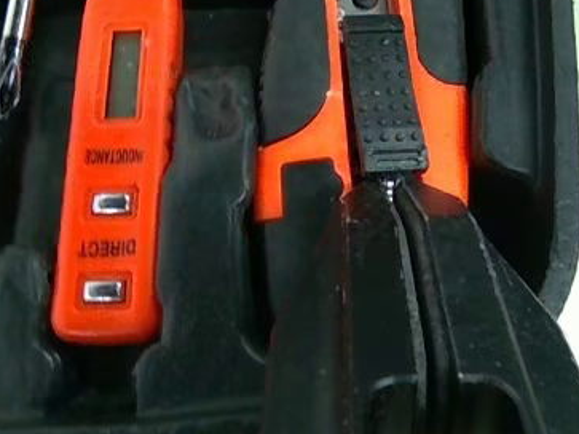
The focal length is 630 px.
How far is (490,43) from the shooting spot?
4.18 inches

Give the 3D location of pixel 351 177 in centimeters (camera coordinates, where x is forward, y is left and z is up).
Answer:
(10.3, -1.0, 0.6)

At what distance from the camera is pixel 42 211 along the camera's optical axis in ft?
0.370

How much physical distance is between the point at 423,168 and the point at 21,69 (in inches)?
2.92

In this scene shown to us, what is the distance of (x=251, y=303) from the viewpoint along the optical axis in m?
0.098

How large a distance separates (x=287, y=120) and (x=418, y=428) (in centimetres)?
5.7

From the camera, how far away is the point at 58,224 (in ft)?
0.367

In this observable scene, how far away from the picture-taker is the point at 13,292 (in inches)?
3.98

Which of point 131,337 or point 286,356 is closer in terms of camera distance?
point 286,356

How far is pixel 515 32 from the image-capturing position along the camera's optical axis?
4.15 inches

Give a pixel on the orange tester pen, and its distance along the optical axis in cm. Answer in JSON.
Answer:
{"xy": [117, 102], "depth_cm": 10.7}

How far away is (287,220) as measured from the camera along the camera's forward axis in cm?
10.1

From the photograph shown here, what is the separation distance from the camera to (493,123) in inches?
4.03

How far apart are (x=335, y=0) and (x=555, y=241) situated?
2.17 inches

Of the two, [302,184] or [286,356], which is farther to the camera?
[302,184]

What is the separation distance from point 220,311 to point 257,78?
0.159 ft

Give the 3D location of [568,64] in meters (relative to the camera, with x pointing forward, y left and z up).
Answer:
(0.100, -0.047, 0.025)
